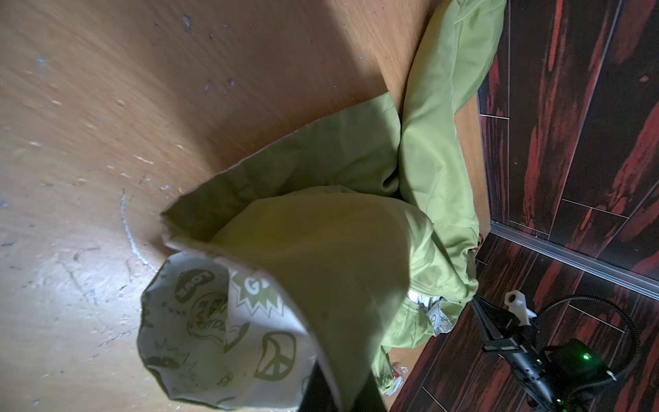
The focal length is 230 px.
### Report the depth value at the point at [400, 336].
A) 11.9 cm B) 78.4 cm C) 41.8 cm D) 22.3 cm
C)

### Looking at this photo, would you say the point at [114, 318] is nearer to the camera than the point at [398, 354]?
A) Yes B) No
A)

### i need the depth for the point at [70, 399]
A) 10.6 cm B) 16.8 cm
B)

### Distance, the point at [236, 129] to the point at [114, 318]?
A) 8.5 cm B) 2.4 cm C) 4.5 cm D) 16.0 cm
D)

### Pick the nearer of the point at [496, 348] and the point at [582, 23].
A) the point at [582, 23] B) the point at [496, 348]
A)

